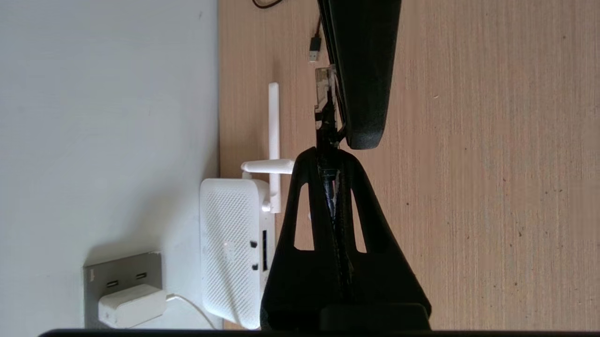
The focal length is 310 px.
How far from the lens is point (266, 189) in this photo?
41.5 cm

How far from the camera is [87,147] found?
350 millimetres

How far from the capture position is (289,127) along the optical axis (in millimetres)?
410

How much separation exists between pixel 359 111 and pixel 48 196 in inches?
14.09

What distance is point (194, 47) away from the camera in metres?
0.475

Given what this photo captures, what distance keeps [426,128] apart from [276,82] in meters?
0.215

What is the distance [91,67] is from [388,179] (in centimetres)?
36.6

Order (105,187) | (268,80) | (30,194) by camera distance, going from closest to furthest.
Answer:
(30,194), (105,187), (268,80)

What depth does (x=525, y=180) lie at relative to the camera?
0.859 feet

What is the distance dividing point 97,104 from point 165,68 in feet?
0.362

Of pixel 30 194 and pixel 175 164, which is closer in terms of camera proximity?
pixel 30 194

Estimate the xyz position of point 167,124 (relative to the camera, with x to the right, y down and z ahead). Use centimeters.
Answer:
(-18.8, -7.0, 43.3)

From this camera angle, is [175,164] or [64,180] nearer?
[64,180]

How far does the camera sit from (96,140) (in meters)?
0.359

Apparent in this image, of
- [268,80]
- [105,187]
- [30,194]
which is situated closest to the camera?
[30,194]

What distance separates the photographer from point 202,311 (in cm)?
46.4

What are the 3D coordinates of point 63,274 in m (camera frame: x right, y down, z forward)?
(-0.254, 0.109, 0.328)

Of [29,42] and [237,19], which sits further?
[237,19]

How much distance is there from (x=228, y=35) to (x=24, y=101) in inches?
11.21

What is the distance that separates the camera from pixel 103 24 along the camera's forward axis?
0.366m

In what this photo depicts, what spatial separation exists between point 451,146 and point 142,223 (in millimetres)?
381

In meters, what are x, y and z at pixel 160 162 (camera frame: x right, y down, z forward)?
(-0.194, -0.016, 0.424)

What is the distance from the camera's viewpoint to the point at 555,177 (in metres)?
0.249
